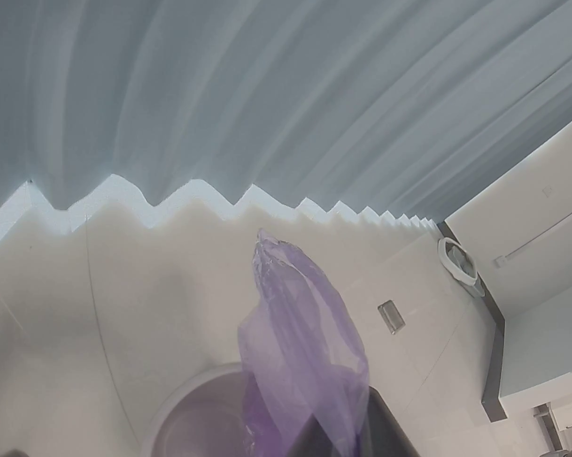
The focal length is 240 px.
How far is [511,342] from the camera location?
1.025 meters

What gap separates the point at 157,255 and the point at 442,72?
88.7 cm

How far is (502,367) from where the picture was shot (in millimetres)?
862

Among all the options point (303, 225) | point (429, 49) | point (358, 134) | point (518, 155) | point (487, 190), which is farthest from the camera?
point (487, 190)

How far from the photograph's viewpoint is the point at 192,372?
41.4cm

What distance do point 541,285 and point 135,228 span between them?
2.466 metres

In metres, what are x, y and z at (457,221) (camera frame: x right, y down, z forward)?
(1.481, -0.100, 1.792)

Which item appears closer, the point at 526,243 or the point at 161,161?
the point at 161,161

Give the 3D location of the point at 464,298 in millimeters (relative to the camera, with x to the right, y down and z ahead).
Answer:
(1224, 467, 1342)

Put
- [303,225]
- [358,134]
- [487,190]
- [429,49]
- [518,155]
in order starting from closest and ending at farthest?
[429,49], [358,134], [303,225], [518,155], [487,190]

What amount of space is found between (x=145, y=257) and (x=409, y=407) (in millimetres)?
838

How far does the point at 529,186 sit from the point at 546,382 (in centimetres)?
154.7

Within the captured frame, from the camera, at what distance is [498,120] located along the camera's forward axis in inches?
31.07

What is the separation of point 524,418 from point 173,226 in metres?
2.282

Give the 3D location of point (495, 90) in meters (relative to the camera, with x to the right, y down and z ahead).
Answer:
(0.744, -0.567, 0.646)

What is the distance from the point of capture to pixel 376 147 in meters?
0.760

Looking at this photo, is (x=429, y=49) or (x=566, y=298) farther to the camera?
(x=566, y=298)

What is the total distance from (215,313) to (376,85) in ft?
2.160

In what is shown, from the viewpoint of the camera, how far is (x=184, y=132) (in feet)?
1.487

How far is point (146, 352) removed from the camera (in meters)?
0.396

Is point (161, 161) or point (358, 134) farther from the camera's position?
point (358, 134)

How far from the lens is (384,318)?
0.778 meters

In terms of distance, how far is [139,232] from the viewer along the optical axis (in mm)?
549
